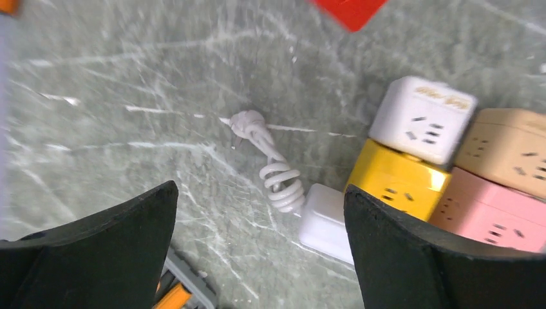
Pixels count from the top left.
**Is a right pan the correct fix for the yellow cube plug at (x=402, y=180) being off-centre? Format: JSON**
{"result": "yes"}

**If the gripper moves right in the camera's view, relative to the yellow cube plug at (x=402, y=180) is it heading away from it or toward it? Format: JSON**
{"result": "toward it"}

